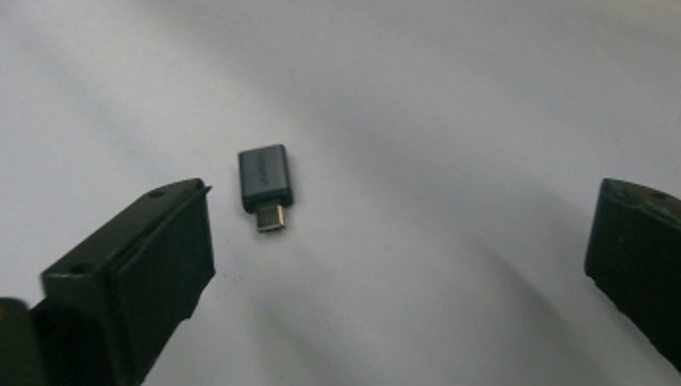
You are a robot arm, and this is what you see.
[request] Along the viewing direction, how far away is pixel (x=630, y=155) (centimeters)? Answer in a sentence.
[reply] The distance from the camera to pixel (x=630, y=155) is 12.6 cm.
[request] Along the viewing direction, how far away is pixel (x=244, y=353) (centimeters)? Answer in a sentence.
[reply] The distance from the camera to pixel (x=244, y=353) is 10.7 cm.
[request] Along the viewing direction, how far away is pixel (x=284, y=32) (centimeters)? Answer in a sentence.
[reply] The distance from the camera to pixel (x=284, y=32) is 16.8 cm.
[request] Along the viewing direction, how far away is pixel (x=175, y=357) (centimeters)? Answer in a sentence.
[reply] The distance from the camera to pixel (x=175, y=357) is 10.8 cm.
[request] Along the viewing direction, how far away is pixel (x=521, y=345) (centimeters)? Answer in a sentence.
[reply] The distance from the camera to pixel (x=521, y=345) is 10.2 cm.
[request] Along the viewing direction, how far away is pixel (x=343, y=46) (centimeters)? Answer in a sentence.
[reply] The distance from the camera to pixel (x=343, y=46) is 16.1 cm.
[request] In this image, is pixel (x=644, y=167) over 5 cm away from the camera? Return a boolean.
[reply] True
